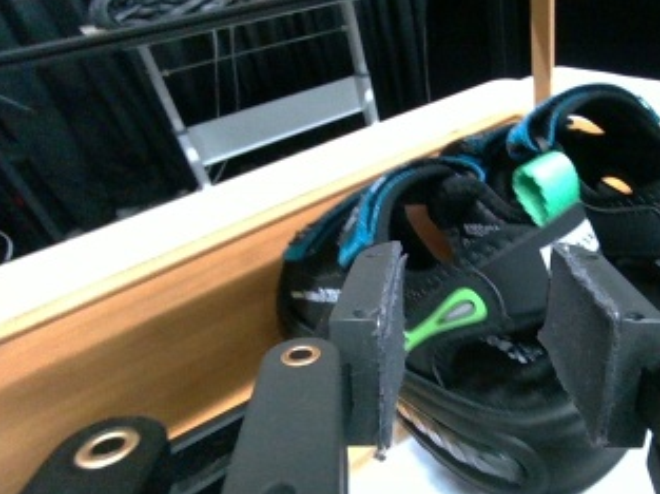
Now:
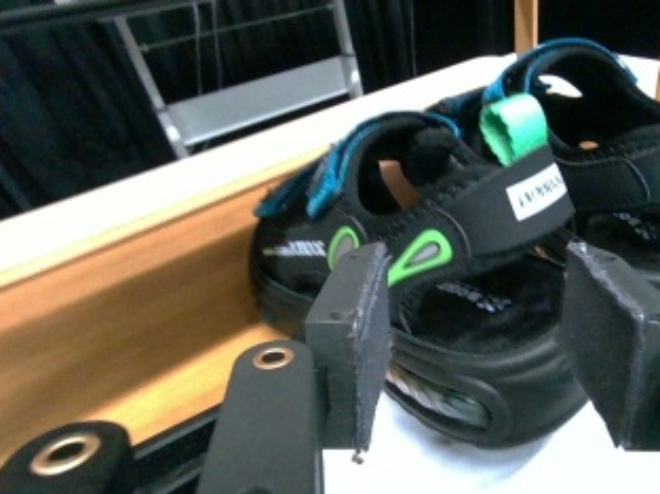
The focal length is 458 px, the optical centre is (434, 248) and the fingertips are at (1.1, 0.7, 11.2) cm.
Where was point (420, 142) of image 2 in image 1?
[448, 189]
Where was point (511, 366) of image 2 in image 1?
[545, 423]
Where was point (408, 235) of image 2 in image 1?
[441, 291]
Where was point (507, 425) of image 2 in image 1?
[542, 481]
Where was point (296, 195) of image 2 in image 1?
[325, 240]
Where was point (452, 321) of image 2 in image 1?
[485, 375]
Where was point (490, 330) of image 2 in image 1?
[523, 383]
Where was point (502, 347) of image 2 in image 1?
[536, 403]
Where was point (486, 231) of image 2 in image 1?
[520, 291]
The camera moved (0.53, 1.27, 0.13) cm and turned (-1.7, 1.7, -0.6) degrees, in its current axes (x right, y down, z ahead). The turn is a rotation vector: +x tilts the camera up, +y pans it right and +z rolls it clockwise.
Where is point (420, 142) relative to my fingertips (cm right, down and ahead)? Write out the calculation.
Match in image 1: (448, 189)
Lens distortion: small
Corrected for the turn = (448, 189) rotated by (1.7, -1.7, 0.6) degrees = (435, 175)
Parallax in y = 175 - 142 = 33 px
Pixels from centre = 175 - 248 = -73 px
Depth = (focal length * move down - pixels from centre * move ahead) / parallax = (458 * 1.27 - (-73) * 0.13) / 33 = (581.66 - (-9.49)) / 33 = 591.15 / 33 = 17.9 cm
Right of the camera = (x - centre x) * depth / focal length = (420 - 434) * 17.9 / 458 = -0.5 cm
Down from the camera = (y - centre y) * depth / focal length = (142 - 248) * 17.9 / 458 = -4.1 cm
Offset = (right, down, depth) - fingertips = (-0.5, -4.1, 17.9) - (1.1, 0.7, 11.2) = (-1.6, -4.8, 6.7) cm
Would closing now pinch that exact spot? no
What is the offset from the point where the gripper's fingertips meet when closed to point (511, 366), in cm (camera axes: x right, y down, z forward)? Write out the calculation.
Match in image 1: (545, 423)
Lens distortion: small
Corrected for the turn = (545, 423) rotated by (1.7, -1.7, 0.6) degrees = (528, 408)
Parallax in y = 408 - 366 = 42 px
Pixels from centre = 408 - 248 = 160 px
Depth = (focal length * move down - pixels from centre * move ahead) / parallax = (458 * 1.27 - 160 * 0.13) / 42 = (581.66 - 20.8) / 42 = 560.86 / 42 = 13.4 cm
Right of the camera = (x - centre x) * depth / focal length = (511 - 434) * 13.4 / 458 = 2.3 cm
Down from the camera = (y - centre y) * depth / focal length = (366 - 248) * 13.4 / 458 = 3.5 cm
Offset = (right, down, depth) - fingertips = (2.3, 3.5, 13.4) - (1.1, 0.7, 11.2) = (1.2, 2.8, 2.2) cm
Would closing now pinch that exact spot? no
